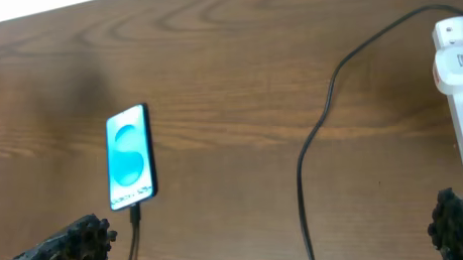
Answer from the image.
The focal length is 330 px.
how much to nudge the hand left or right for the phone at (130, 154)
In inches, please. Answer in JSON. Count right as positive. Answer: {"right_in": -7.5}
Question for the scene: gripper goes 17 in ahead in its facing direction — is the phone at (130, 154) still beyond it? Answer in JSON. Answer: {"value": false}
